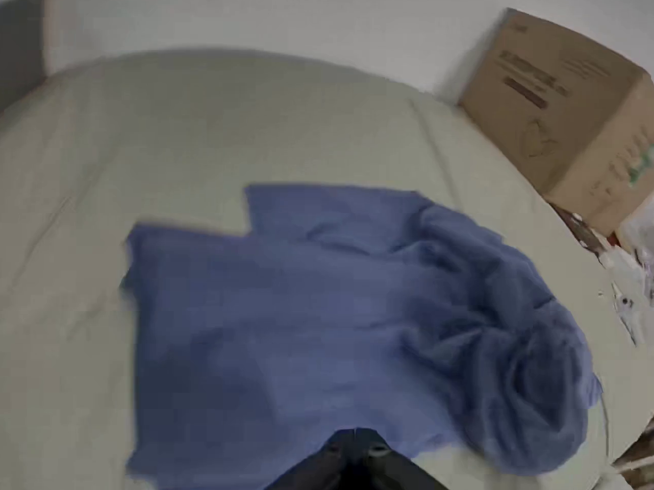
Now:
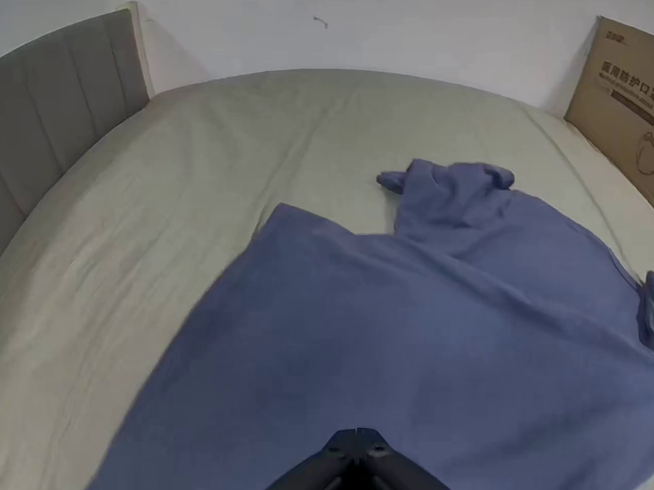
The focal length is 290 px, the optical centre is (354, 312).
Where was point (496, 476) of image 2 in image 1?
[224, 405]
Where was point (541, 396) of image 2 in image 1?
[300, 326]
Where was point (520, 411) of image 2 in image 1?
[267, 338]
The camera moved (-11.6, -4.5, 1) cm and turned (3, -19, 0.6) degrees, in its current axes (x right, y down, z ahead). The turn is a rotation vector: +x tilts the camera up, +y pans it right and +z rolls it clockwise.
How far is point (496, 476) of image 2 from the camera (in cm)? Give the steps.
Match in image 1: (224, 405)
Lens distortion: too large to triangulate
Depth ≈ 15.8 cm
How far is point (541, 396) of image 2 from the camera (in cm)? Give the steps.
Match in image 1: (300, 326)
Lens distortion: too large to triangulate
Depth ≈ 19.0 cm
